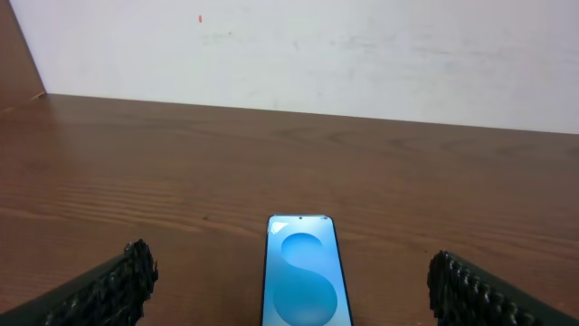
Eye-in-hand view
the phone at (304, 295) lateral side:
Right.
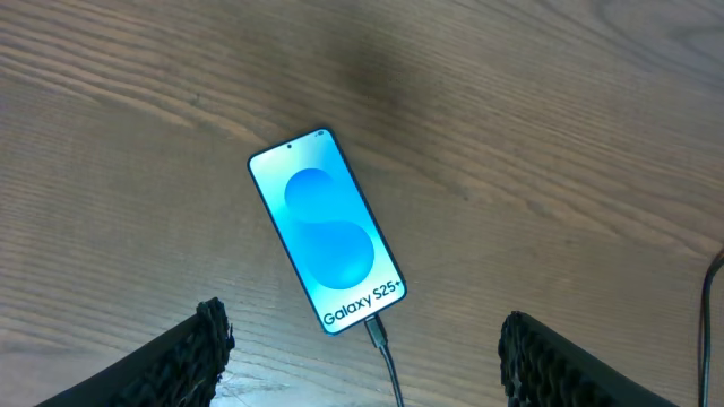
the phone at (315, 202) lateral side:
Left.
